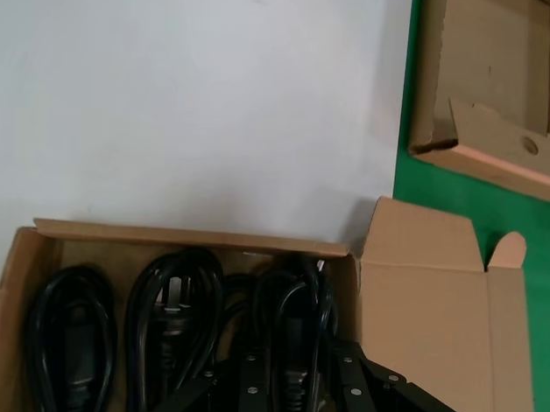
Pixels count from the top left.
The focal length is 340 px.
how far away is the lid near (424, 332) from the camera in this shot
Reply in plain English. Looking through the camera, the lid near (424, 332) is about 25.9cm away.
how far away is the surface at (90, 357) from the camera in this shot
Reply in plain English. Looking through the camera, the surface at (90, 357) is about 18.6cm away.
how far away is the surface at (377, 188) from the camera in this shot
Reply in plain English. Looking through the camera, the surface at (377, 188) is about 28.9cm away.
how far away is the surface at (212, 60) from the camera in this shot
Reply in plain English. Looking through the camera, the surface at (212, 60) is about 26.6cm away.
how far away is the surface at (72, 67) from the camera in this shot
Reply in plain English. Looking through the camera, the surface at (72, 67) is about 23.7cm away.
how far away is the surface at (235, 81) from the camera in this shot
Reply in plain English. Looking through the camera, the surface at (235, 81) is about 26.8cm away.
